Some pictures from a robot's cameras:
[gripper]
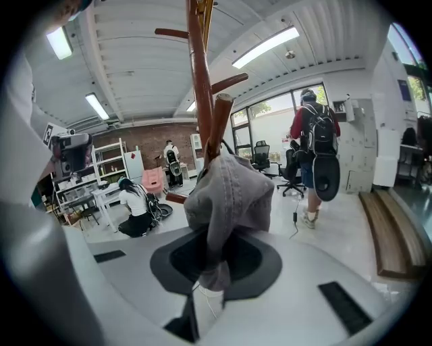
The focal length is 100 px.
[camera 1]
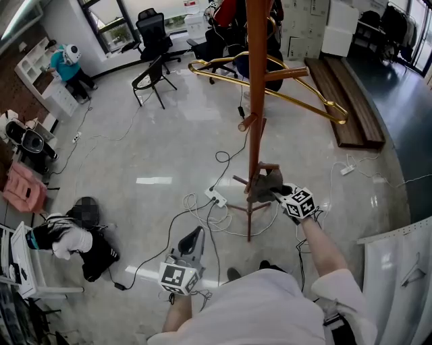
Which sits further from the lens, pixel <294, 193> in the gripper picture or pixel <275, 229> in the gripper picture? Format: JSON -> {"estimate": "pixel <294, 193> in the gripper picture"}
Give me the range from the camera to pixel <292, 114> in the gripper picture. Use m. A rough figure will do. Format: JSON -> {"estimate_m": 2.3}
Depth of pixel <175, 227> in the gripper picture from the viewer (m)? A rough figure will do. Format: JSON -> {"estimate_m": 1.4}
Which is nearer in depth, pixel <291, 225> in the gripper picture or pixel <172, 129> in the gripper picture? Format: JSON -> {"estimate": "pixel <291, 225> in the gripper picture"}
